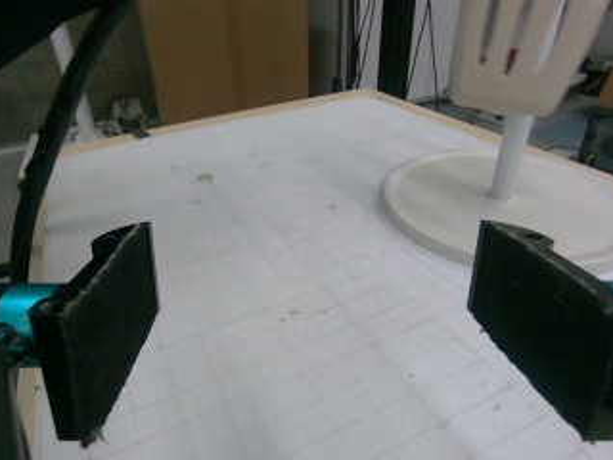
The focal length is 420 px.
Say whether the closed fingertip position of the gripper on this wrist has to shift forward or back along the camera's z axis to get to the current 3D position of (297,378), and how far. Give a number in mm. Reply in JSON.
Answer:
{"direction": "forward", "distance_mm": 127}

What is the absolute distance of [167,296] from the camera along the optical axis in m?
0.299

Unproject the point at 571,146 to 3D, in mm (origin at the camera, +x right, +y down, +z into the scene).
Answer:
(1285, -407, 2136)

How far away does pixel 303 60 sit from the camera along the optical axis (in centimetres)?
188.2

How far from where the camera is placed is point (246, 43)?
170.7cm

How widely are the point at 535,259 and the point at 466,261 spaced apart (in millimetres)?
253

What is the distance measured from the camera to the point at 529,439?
0.211 m

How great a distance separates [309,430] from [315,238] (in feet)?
0.570

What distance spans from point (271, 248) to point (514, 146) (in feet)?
0.717

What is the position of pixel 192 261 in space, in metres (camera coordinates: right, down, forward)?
(-0.093, 0.026, 0.333)

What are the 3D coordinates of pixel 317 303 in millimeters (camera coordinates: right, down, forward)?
(7, 51, 291)

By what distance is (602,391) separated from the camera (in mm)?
68

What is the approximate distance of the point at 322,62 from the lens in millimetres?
2069

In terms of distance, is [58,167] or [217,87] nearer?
[58,167]

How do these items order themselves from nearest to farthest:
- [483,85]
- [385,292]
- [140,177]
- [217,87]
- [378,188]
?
[385,292]
[483,85]
[378,188]
[140,177]
[217,87]

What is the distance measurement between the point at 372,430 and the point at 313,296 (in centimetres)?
10.5

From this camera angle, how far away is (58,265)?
0.331m

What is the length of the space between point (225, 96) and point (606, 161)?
1.436 meters

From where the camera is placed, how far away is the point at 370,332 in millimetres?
268

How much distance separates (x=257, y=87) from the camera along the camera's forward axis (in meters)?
1.827

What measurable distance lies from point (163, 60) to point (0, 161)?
1.326m

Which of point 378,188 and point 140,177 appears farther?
point 140,177

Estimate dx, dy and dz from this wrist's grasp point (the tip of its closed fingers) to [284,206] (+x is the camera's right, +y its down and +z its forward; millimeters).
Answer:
(-21, -30, 293)

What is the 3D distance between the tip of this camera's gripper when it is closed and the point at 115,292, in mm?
51

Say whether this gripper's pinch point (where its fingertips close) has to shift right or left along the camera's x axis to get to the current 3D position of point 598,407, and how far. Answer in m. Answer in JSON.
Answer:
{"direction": "right", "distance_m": 0.047}

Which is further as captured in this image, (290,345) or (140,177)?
(140,177)

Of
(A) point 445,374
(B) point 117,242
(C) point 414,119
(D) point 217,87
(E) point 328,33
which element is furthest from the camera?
(E) point 328,33
